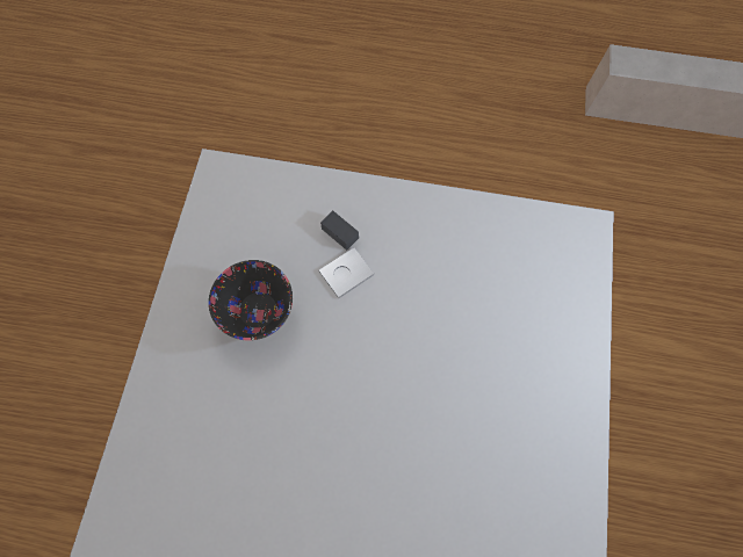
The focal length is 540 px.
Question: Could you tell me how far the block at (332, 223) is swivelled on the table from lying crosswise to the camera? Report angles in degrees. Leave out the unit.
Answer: 42

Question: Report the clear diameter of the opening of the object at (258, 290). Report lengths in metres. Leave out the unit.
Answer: 0.132

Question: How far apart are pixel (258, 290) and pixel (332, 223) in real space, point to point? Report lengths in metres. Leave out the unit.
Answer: 0.181

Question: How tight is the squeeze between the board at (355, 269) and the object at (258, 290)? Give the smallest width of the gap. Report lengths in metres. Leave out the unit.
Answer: 0.074

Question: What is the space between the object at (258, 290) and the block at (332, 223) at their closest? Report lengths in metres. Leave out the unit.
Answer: 0.124

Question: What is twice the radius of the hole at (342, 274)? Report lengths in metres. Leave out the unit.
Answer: 0.032

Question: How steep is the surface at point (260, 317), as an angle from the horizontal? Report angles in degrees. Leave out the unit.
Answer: 0

